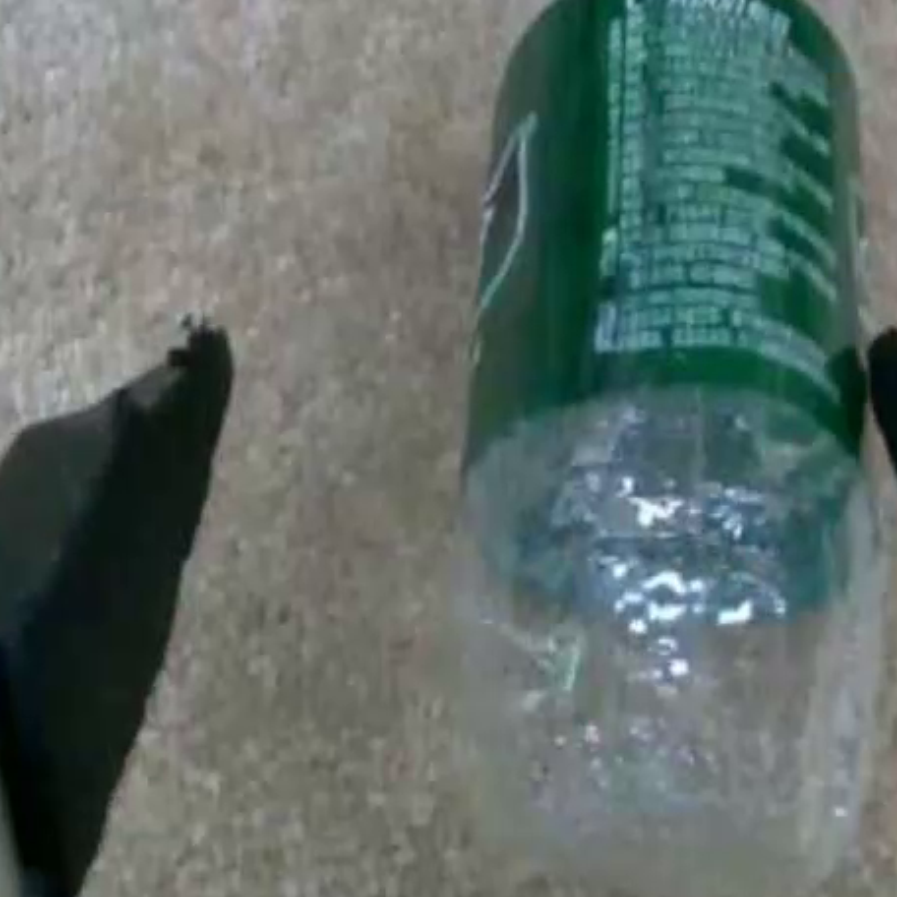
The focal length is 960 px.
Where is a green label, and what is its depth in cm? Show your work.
Pixel: (671, 187)
Opposite edges: (485, 211), (856, 200)
Size in the image = √((856 - 485)² + (211 - 200)²) = 371 px
Real size ≈ 5.5 cm
Distance = focal length · real size / size in the image = 960 · 5.5 / 371 = 14.2 cm
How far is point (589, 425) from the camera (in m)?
0.124
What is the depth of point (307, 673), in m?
0.165
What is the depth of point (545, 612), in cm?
12.9
